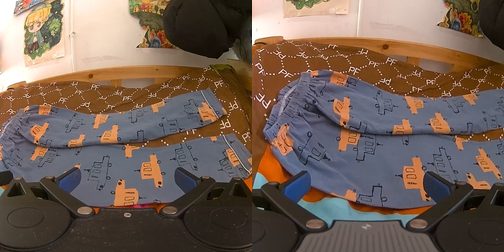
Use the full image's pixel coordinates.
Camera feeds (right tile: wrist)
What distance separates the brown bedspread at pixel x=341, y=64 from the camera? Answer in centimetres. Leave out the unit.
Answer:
50.9
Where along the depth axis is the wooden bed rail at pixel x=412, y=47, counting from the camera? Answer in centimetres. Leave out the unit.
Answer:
59.9
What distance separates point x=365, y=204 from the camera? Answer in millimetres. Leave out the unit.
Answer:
232
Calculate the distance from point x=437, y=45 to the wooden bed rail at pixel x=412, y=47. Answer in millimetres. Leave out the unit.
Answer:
144
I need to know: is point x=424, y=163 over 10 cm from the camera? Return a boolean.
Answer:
True
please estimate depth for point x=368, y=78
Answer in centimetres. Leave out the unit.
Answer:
52.5
